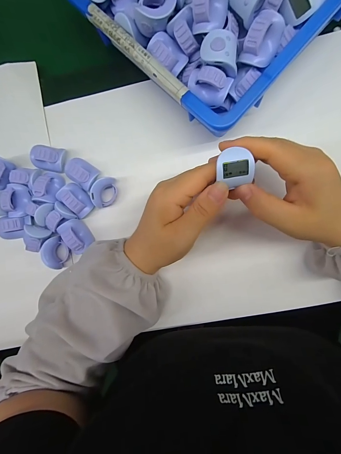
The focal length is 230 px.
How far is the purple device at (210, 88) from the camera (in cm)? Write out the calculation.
Edges: (189, 76), (227, 93)
Physical size ~ 4.1 cm
Apparent size = sqrt((227 - 189)**2 + (93 - 76)**2) = 42 px
Depth = focal length * physical size / apparent size = 230 * 4.1 / 42 = 22.5 cm
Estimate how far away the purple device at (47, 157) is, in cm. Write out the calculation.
Edges: (29, 155), (65, 161)
Physical size ~ 4.4 cm
Apparent size = sqrt((65 - 29)**2 + (161 - 155)**2) = 36 px
Depth = focal length * physical size / apparent size = 230 * 4.4 / 36 = 28.1 cm
